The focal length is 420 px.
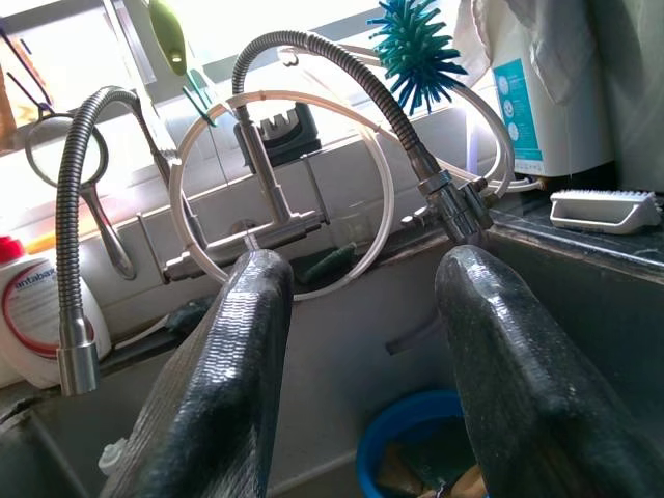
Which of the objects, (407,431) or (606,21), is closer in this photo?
(606,21)

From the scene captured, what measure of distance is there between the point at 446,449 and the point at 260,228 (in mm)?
306

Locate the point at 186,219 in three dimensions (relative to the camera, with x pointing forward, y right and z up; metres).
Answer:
(0.419, -0.154, 0.026)

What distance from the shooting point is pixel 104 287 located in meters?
0.466

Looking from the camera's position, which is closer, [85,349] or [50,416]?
[85,349]

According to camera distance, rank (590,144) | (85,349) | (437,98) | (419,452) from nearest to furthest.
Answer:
(85,349) < (437,98) < (590,144) < (419,452)

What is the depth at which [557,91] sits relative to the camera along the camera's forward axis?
0.351 meters

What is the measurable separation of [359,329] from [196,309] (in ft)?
0.587

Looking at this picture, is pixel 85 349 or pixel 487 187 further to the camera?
pixel 487 187

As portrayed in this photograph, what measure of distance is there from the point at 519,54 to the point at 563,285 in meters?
0.212

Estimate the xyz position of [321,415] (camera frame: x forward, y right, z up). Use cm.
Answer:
(47.0, -1.7, -19.7)

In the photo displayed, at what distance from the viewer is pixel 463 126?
18.74 inches

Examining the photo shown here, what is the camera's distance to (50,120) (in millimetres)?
427

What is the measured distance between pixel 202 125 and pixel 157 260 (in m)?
0.152

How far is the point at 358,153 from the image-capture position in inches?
18.69

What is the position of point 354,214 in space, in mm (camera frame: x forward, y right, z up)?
(472, 21, 35)

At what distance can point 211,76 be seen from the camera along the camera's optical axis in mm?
417

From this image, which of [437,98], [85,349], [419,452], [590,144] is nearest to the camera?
[85,349]

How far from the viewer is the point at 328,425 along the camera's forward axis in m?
0.474

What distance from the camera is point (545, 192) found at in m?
0.427

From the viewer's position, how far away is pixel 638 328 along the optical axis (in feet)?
0.915

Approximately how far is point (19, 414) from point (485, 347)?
1.641 ft

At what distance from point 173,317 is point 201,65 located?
0.263m
